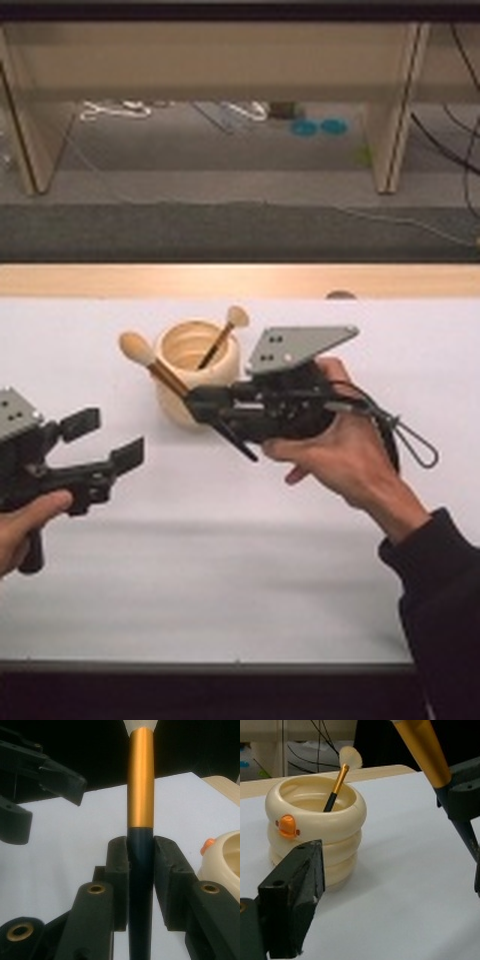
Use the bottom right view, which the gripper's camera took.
pixel <454, 953> vs the held brush @ <421, 739> nearer ... The held brush @ <421, 739>.
depth of the holder @ <316, 823> ... 22.7 centimeters.
pixel <295, 763> distance to camera ... 211.1 centimeters.
the holder @ <316, 823> to the held brush @ <421, 739> dist ... 13.4 centimeters.
